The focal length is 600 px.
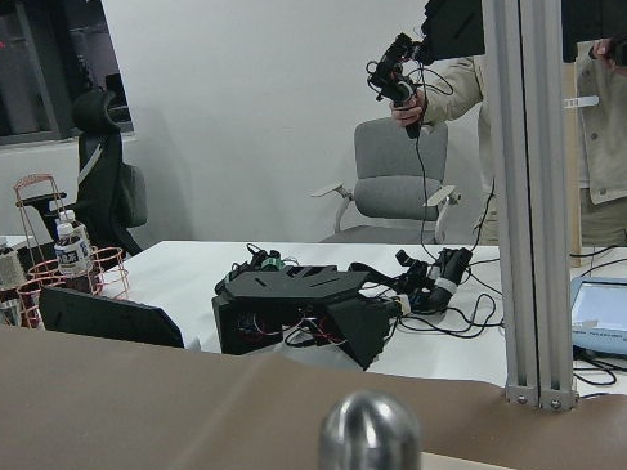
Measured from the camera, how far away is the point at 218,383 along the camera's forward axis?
785mm

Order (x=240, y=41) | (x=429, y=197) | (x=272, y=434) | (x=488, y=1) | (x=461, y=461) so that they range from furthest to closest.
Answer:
(x=240, y=41), (x=429, y=197), (x=272, y=434), (x=461, y=461), (x=488, y=1)

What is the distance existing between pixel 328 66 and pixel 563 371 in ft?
7.53

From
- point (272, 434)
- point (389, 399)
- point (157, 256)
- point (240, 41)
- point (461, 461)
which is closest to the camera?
point (389, 399)

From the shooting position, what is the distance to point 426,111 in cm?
148.2

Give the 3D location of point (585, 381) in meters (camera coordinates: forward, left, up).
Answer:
(0.830, -0.378, -0.205)

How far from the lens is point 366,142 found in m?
2.60

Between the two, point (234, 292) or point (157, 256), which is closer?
point (234, 292)

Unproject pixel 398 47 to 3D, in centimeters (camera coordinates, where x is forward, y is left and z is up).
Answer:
(125.1, -17.9, 39.7)

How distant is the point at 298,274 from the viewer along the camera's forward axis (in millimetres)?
1051

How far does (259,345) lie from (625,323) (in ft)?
1.95

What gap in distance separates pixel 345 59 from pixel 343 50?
41 millimetres

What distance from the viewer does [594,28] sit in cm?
103.7

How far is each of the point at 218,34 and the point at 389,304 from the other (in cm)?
224.5

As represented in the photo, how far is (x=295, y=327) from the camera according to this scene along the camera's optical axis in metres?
1.08

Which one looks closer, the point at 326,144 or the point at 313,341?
the point at 313,341

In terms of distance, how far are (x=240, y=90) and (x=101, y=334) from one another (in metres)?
2.09

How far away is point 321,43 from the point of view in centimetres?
268.2

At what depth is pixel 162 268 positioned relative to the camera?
157.1 centimetres

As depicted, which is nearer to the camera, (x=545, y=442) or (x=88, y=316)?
(x=545, y=442)

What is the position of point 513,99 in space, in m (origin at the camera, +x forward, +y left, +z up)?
(0.533, -0.179, 0.122)

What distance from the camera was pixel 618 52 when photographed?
49.72 inches

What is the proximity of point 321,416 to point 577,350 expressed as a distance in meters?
0.44
